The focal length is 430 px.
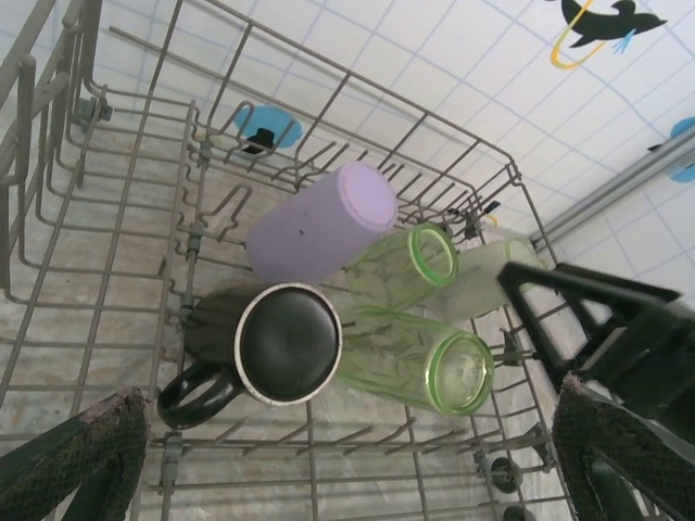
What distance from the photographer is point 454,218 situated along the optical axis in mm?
620

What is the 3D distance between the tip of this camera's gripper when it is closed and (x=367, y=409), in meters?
0.356

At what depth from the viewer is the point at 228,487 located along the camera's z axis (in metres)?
0.324

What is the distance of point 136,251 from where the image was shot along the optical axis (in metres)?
0.384

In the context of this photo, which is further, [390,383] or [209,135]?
[209,135]

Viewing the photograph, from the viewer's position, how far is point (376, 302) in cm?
42.8

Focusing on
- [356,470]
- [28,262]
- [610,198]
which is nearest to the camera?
[28,262]

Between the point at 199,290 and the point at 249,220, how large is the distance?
0.373 ft

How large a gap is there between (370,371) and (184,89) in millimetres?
371

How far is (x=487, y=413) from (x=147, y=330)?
39.9cm

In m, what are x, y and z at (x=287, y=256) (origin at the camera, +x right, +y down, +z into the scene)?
(-0.050, -0.005, 0.363)

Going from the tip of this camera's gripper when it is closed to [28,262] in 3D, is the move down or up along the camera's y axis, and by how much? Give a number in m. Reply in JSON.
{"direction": "up", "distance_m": 0.033}

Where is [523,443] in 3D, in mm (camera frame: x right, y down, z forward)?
(187, 190, 444)

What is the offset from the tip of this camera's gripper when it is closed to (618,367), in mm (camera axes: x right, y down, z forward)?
(128, 17, 104)

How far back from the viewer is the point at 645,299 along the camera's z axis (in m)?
0.200

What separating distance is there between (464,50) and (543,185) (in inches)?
13.98

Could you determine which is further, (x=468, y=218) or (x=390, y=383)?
(x=468, y=218)

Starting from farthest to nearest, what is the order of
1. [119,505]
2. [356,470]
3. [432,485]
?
[432,485] > [356,470] > [119,505]

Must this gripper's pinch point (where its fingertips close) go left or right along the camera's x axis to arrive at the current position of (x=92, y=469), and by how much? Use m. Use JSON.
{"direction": "left", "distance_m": 0.047}

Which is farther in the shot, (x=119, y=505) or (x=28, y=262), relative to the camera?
(x=28, y=262)

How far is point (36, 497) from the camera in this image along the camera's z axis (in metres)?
0.062

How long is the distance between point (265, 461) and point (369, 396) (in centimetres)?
13.3

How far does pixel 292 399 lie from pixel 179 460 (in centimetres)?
11.7

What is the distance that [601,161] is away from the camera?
732 mm

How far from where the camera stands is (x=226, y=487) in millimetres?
324

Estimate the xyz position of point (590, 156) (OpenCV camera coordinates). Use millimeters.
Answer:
(415, -180, 718)

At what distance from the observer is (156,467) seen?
293 mm
